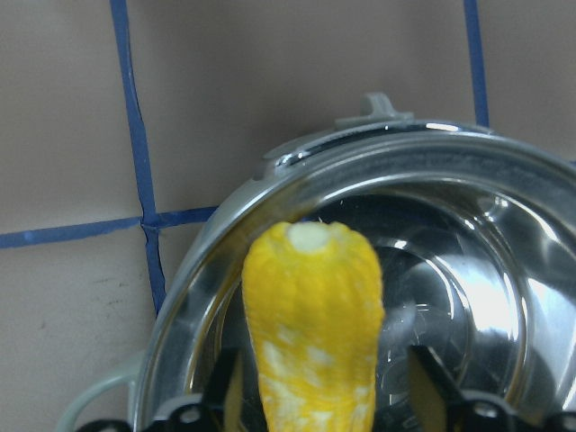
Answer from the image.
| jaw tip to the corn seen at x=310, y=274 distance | 1.6 in |
